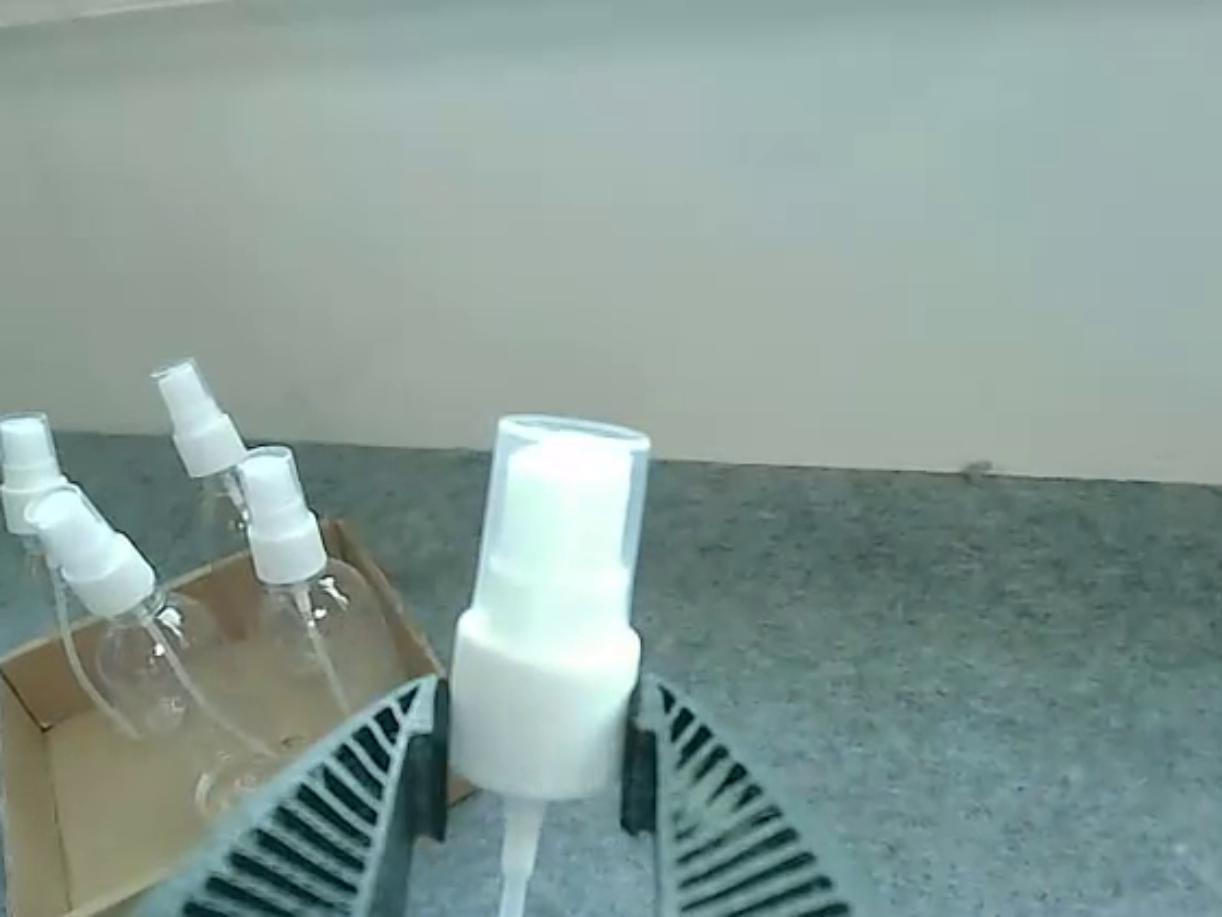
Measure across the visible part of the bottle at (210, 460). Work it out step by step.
Real size ≈ 7.7 cm
Opposite edges: (185, 360), (234, 552)
Size in the image = √((234 - 185)² + (552 - 360)²) = 198 px
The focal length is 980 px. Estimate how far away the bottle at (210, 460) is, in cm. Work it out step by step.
Depth = focal length · real size / size in the image = 980 · 7.7 / 198 = 38.1 cm
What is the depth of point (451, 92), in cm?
42.9
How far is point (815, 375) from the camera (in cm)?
46.2
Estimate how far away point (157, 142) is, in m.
0.489
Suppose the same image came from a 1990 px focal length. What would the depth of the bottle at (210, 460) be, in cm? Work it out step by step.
Depth = focal length · real size / size in the image = 1990 · 7.7 / 198 = 77.4 cm
